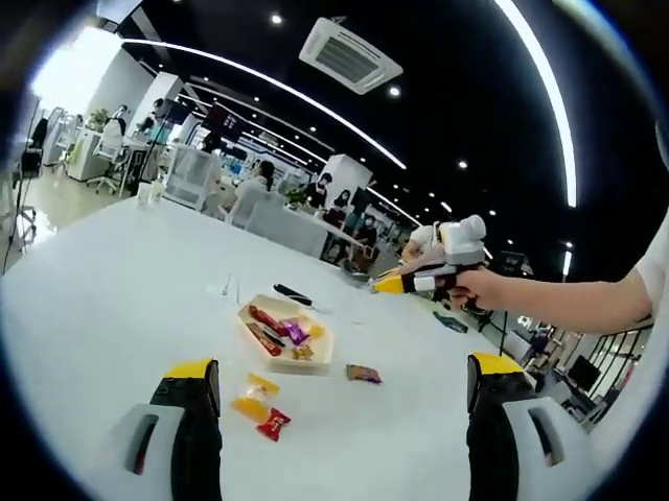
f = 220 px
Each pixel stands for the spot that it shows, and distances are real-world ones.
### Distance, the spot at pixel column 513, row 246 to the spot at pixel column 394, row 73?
Around 5.203 meters, point to point.

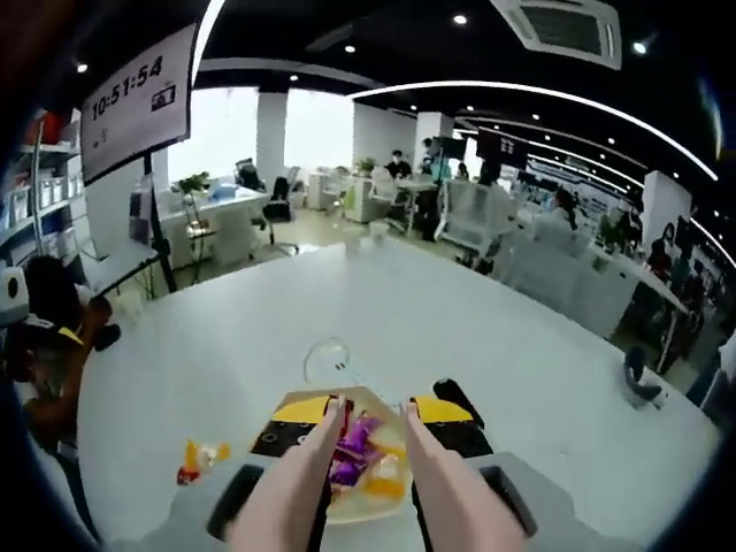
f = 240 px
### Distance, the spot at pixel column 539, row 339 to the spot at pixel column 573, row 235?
Around 1.289 meters, point to point.

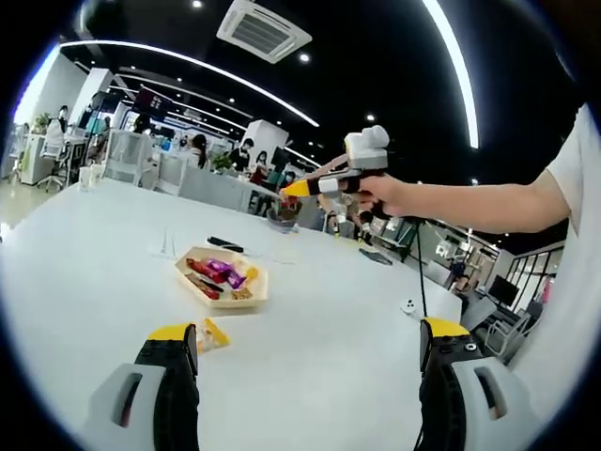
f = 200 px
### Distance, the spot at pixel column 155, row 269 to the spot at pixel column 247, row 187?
Around 0.949 meters, point to point.

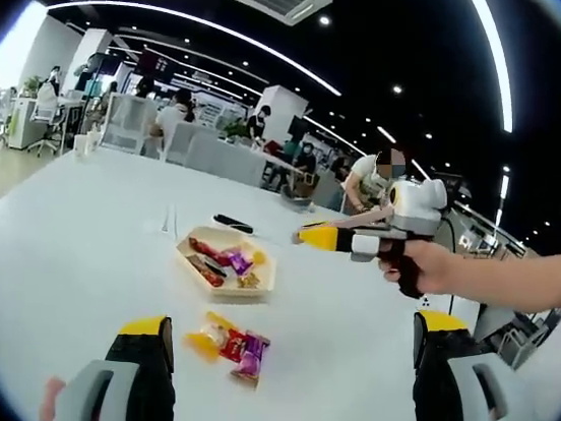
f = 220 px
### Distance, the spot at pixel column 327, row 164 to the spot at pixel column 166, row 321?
Around 5.491 meters, point to point.

